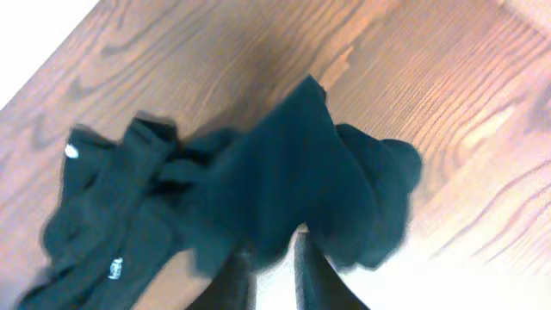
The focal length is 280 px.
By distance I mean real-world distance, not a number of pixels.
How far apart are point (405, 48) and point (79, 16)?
46.2 centimetres

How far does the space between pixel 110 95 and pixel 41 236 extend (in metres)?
0.209

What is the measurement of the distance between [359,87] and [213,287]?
13.17 inches

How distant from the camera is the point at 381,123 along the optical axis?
0.343 metres

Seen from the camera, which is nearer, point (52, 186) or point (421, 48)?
point (421, 48)

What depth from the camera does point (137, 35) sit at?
40.1 centimetres

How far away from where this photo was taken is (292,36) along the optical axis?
1.214 feet

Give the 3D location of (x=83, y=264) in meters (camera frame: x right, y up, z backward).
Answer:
(-0.231, -0.135, -0.336)

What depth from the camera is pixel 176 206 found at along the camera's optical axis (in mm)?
345

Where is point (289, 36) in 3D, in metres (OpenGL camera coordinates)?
(0.022, 0.156, -0.371)

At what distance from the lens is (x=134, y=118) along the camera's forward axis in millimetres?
386

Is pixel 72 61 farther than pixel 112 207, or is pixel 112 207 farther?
pixel 72 61

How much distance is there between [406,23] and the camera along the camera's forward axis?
35.2 centimetres

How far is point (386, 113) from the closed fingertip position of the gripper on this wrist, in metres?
0.298

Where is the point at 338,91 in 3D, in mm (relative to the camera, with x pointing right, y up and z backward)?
(84, 79, -354)

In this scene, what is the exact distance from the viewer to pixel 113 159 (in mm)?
379

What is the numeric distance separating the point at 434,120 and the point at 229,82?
10.34 inches

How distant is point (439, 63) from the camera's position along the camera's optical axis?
0.341 meters

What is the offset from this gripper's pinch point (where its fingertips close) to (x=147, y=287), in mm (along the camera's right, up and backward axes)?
(-161, -137, -263)

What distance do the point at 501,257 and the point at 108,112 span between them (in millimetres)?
529

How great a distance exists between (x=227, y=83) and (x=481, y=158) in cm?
32.5

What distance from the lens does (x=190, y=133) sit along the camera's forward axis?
1.230 feet

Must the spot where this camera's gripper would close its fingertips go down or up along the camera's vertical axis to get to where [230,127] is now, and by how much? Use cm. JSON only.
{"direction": "up", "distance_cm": 6.9}

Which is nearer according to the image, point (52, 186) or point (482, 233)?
point (482, 233)

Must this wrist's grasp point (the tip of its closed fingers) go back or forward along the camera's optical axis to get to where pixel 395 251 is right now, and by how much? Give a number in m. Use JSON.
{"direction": "forward", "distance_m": 0.230}
